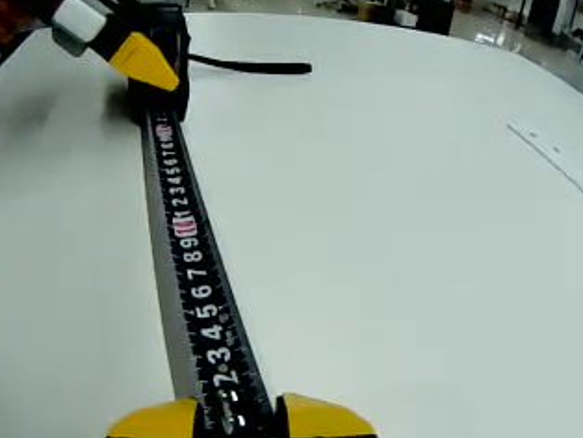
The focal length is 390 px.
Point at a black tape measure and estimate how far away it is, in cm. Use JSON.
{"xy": [214, 368], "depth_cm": 12.8}
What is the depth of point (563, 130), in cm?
41.6
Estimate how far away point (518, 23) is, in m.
4.491
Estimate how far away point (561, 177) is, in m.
0.306
